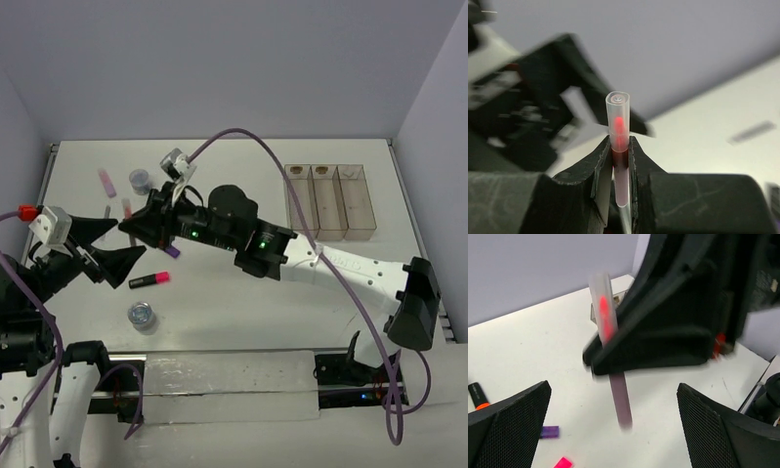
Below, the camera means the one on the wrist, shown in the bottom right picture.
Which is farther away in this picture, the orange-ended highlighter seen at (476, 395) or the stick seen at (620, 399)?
the orange-ended highlighter
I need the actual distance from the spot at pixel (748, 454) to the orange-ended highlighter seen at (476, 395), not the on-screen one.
56.5 centimetres
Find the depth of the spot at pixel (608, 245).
87.0 centimetres
